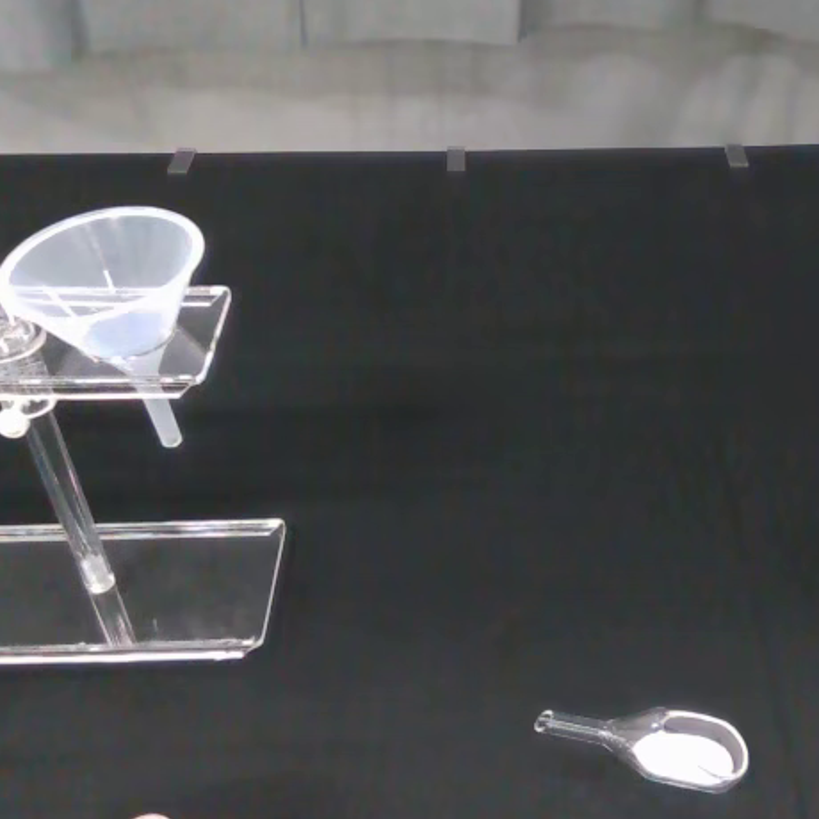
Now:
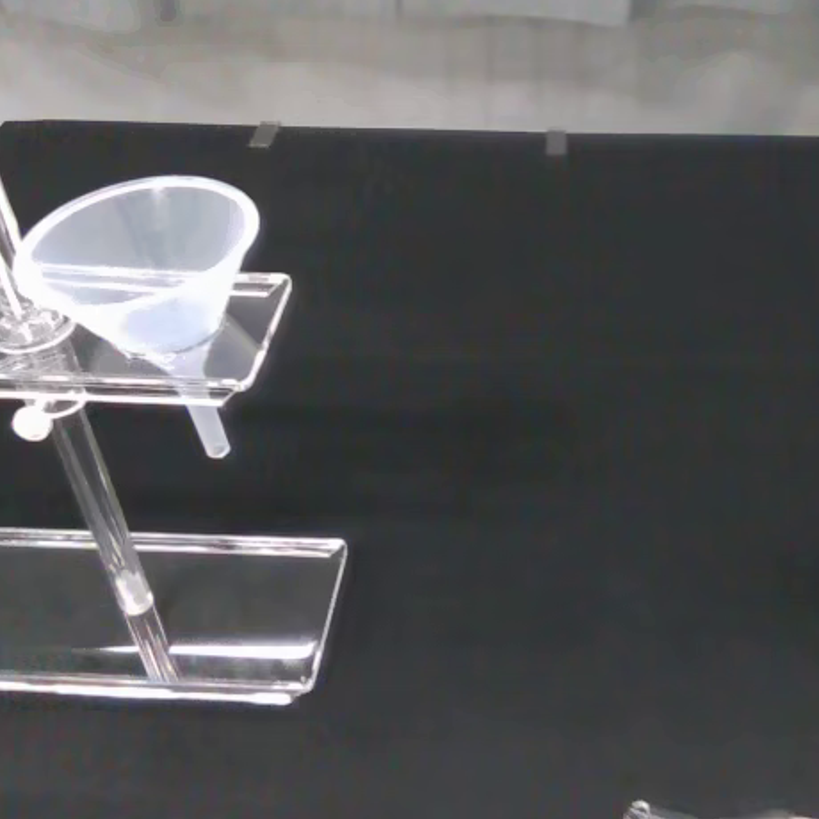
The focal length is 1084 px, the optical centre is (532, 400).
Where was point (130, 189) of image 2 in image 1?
[90, 219]
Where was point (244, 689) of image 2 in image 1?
[200, 649]
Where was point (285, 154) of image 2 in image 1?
[203, 179]
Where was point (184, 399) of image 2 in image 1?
[141, 394]
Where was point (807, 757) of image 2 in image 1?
[686, 670]
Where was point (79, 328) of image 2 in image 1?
[50, 338]
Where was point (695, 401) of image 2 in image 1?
[588, 383]
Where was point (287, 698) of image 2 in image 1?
[239, 654]
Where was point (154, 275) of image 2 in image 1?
[114, 292]
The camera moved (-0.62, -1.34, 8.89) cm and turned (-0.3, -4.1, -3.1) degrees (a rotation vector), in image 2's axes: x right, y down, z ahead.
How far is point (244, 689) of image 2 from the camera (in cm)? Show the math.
In image 1: (200, 649)
Lens distortion: small
Without the rotation = (200, 649) rotated by (0.3, 4.1, 3.1) degrees = (271, 622)
Disparity in y = 622 - 689 = -67 px
Pixels from centre = 622 - 400 = 222 px
Depth = (focal length × move down - pixels from centre × move ahead) / disparity = (1084 × (-1.34) - 222 × 8.89) / (-67) = (-1452.56 - 1973.58) / (-67) = -3426.14 / (-67) = 51.1 cm
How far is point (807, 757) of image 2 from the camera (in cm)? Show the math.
In image 1: (686, 670)
Lens distortion: small
Without the rotation = (686, 670) rotated by (0.3, 4.1, 3.1) degrees = (751, 677)
Disparity in y = 677 - 757 = -80 px
Pixels from centre = 677 - 400 = 277 px
Depth = (focal length × move down - pixels from centre × move ahead) / disparity = (1084 × (-1.34) - 277 × 8.89) / (-80) = (-1452.56 - 2462.53) / (-80) = -3915.09 / (-80) = 48.9 cm
